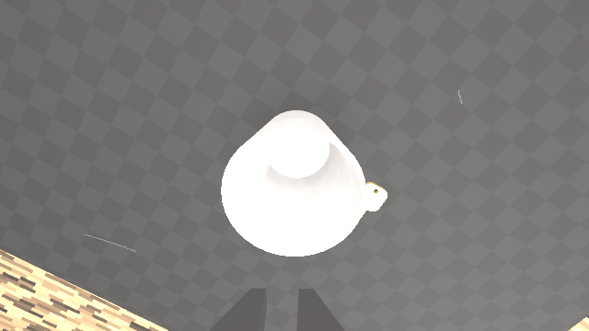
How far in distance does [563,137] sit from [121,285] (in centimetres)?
40.1

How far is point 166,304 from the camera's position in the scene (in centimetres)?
35.2

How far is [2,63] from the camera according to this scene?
26.8 cm

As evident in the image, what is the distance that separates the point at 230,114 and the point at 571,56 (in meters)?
0.248

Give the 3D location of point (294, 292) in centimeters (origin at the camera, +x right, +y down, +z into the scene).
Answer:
(0.0, 12.1, 34.3)

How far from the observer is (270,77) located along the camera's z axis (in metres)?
0.267

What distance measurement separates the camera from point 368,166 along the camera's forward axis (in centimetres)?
29.1

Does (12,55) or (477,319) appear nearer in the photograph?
(12,55)

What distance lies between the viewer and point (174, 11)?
0.823 feet

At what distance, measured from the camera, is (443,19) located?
0.248 m

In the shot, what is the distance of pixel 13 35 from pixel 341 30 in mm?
235

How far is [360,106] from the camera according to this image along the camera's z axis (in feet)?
0.895

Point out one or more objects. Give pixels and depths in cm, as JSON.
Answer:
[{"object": "key", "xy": [374, 197], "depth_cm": 29.8}, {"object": "cup", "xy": [294, 187], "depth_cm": 28.1}]

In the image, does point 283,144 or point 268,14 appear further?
point 283,144

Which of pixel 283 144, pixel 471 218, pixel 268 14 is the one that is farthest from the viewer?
pixel 471 218

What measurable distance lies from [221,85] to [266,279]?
18.3 centimetres

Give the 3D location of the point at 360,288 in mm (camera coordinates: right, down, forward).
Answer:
(62, 115, 338)

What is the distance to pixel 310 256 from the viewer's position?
326 millimetres
